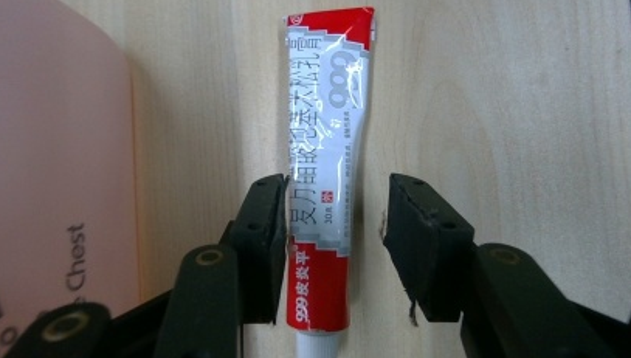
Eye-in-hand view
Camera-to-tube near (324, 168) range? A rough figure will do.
About 11 cm.
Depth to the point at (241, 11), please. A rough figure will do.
About 14 cm.
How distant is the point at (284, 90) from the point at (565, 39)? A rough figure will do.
About 10 cm.
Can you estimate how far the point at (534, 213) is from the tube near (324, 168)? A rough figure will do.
About 8 cm.
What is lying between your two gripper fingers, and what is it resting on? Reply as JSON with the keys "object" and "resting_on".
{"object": "tube", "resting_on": "wooden surface"}
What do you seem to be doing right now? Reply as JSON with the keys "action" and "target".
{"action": "reaching to grasp", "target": "red-and-silver tube"}
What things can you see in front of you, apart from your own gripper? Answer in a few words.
A red-and-silver tube, a pink object, and a light wooden surface.
